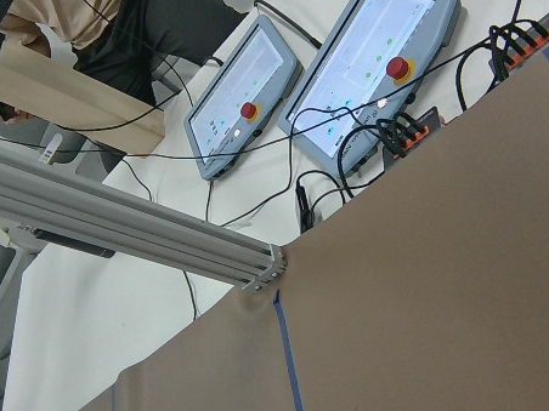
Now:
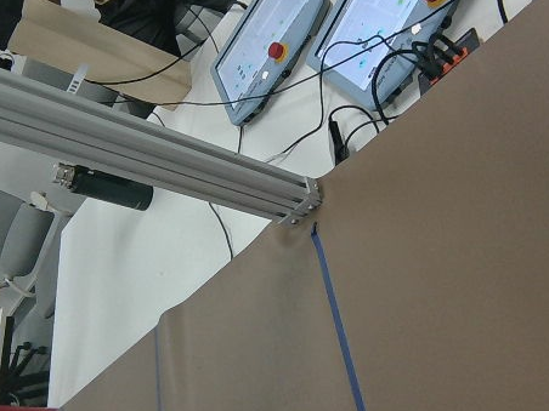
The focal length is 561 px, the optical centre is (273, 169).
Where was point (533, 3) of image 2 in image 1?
[489, 94]
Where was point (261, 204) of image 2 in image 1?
[226, 270]
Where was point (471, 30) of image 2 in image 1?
[433, 109]
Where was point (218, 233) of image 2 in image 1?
[182, 287]
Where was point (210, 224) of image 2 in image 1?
[175, 278]
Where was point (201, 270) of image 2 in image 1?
[163, 325]
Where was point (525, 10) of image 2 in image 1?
[481, 101]
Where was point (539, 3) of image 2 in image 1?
[494, 95]
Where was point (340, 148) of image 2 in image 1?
[306, 213]
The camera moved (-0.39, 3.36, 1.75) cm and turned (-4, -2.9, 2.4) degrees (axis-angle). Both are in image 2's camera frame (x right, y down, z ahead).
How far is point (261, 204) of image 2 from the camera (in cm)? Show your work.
Match in image 1: (226, 270)
Lens distortion: small
Without the rotation = (226, 270) rotated by (4, 2.9, -2.4) degrees = (258, 231)
Shift in y = 231 - 204 = 27 px
Pixels from centre = 231 - 169 = 62 px
Depth = (focal length * move down - pixels from centre * move ahead) / shift = (561 * 3.36 - 62 * 1.75) / 27 = (1884.96 - 108.5) / 27 = 1776.46 / 27 = 65.8 cm
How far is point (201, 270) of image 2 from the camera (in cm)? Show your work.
Match in image 1: (163, 325)
Lens distortion: small
Without the rotation = (163, 325) rotated by (4, 2.9, -2.4) degrees = (199, 286)
Shift in y = 286 - 270 = 16 px
Pixels from centre = 286 - 169 = 117 px
Depth = (focal length * move down - pixels from centre * move ahead) / shift = (561 * 3.36 - 117 * 1.75) / 16 = (1884.96 - 204.75) / 16 = 1680.21 / 16 = 105.0 cm
